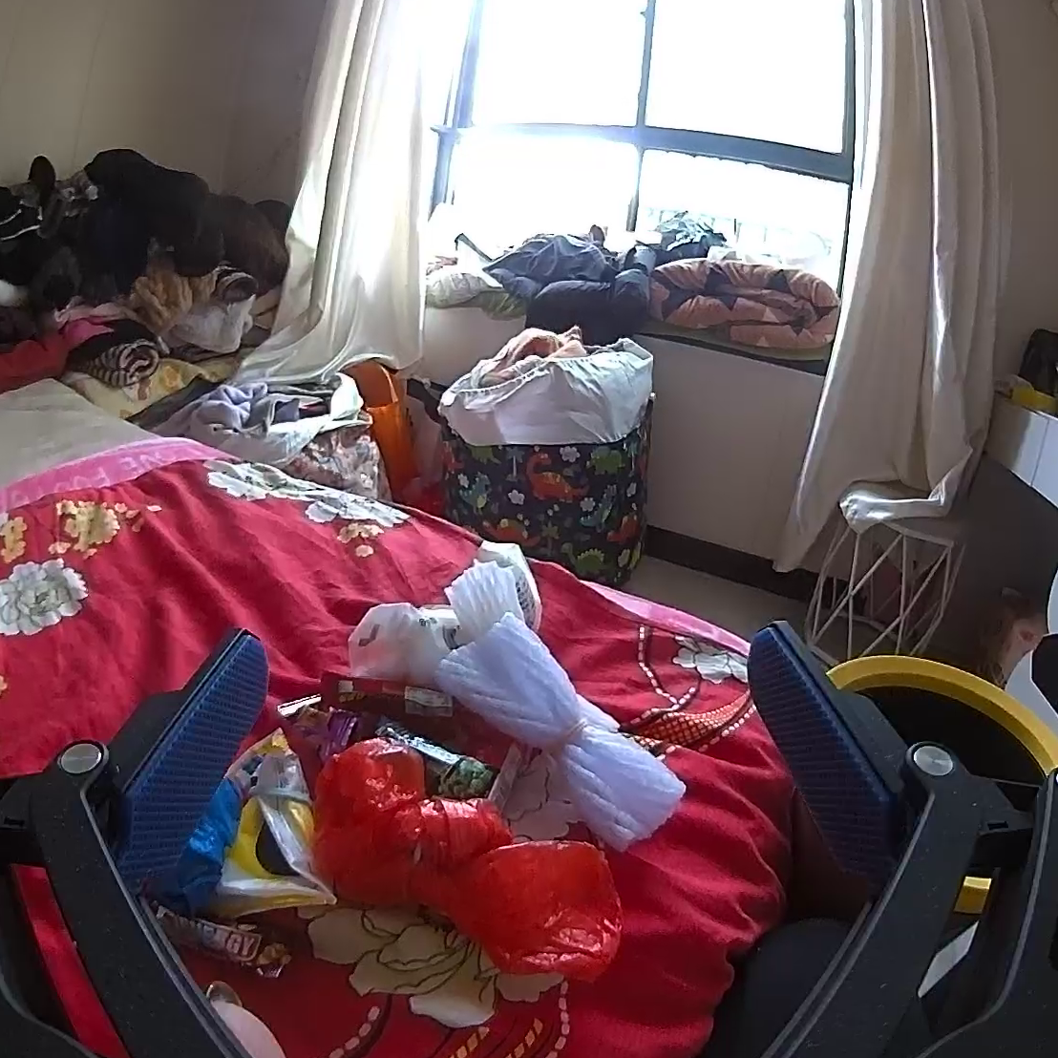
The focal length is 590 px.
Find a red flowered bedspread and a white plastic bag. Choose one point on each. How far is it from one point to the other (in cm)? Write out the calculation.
Red flowered bedspread: pixel (20, 638), depth ≈ 32.8 cm
White plastic bag: pixel (593, 396), depth ≈ 127.9 cm
Gap across the image ≈ 65.0 cm
Depth gap = 127.9 - 32.8 = 95.1 cm
Total distance = √(gap across the image² + depth gap²) = √(65.0² + 95.1²) = 115.2 cm
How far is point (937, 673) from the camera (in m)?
0.400
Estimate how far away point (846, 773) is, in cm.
6.8
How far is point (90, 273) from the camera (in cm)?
128.5
